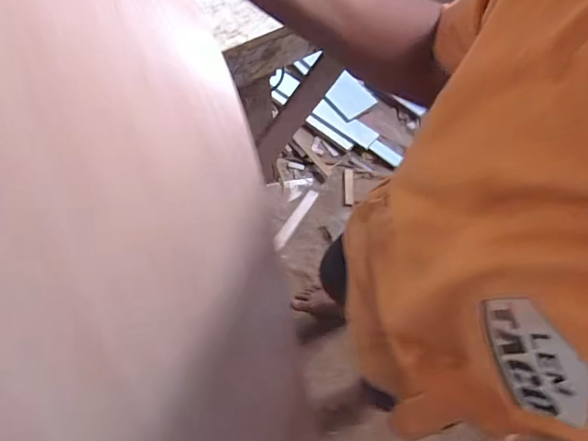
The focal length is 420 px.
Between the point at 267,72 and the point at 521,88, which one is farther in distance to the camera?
the point at 267,72

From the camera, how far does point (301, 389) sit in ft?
4.237

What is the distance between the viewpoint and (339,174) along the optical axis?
1.622 meters

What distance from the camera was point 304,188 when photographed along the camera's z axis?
160.0cm

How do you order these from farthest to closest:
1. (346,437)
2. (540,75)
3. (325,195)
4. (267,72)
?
(325,195) > (346,437) > (267,72) > (540,75)

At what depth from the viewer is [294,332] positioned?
1358 mm

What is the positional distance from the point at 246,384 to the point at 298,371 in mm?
167

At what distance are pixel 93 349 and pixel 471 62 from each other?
419 mm

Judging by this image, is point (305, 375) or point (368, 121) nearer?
point (305, 375)

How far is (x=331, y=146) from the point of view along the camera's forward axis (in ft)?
5.389

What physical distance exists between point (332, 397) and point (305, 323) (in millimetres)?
240

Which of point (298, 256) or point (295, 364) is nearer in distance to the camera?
point (295, 364)

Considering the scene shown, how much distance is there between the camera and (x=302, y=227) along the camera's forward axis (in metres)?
1.517

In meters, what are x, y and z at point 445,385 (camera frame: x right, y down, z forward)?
(0.148, 0.161, 0.411)

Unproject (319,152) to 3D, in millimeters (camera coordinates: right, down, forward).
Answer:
(99, -265, 1637)

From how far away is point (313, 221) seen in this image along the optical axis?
5.010 ft

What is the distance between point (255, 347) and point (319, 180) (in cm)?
66.0

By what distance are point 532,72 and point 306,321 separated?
1227 mm

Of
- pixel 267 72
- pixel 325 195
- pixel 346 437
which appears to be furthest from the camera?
pixel 325 195

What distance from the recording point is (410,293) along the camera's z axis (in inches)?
15.13

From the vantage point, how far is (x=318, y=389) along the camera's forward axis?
129.5cm

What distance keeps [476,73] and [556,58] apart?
0.054 metres

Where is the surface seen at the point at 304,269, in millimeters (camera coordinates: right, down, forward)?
(37, 171, 1468)
